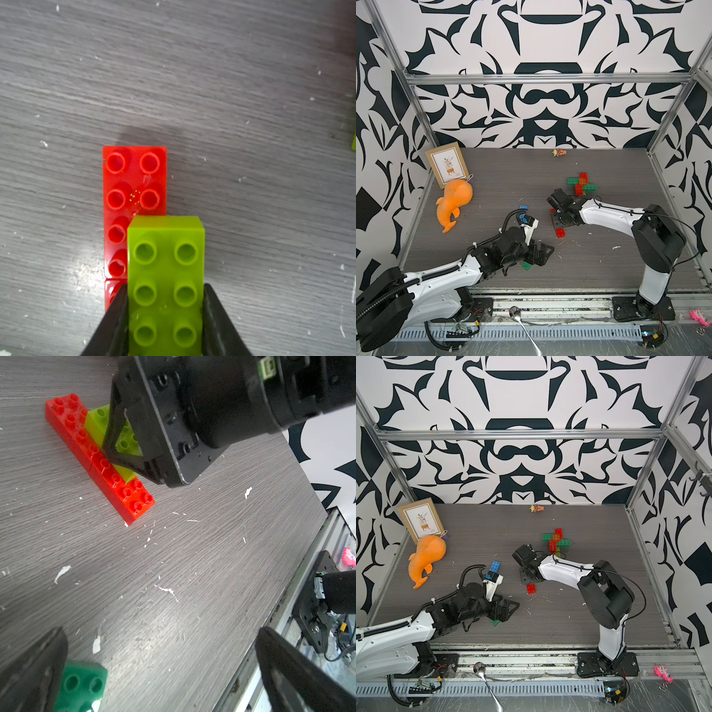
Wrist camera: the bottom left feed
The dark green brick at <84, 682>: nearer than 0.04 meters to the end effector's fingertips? No.
